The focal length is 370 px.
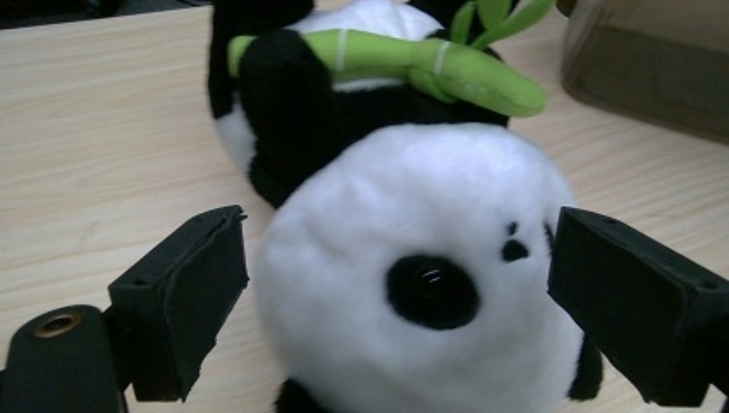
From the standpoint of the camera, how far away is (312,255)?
0.122m

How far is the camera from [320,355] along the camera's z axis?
11.6cm

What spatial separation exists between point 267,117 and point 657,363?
0.430 feet

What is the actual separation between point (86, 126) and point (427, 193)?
26.5 centimetres

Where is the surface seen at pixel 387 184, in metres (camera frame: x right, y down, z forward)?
(0.007, -0.007, 0.117)

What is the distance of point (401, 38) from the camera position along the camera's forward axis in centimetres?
14.9

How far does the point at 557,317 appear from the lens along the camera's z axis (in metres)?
0.103

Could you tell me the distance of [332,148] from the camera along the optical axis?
0.149 m

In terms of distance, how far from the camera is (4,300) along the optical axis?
0.196 m

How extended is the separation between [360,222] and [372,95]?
0.202ft

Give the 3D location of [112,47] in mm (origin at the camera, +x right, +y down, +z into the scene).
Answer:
(-208, -131, 305)

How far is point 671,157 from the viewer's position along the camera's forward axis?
27.1cm

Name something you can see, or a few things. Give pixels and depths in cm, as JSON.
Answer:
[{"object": "green bamboo stalk", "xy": [404, 66], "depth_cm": 14.6}]

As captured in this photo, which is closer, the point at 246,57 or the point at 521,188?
the point at 521,188

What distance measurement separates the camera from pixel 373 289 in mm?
113

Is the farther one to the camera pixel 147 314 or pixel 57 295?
pixel 57 295

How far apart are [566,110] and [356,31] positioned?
0.703 feet

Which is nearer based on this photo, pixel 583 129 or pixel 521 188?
pixel 521 188
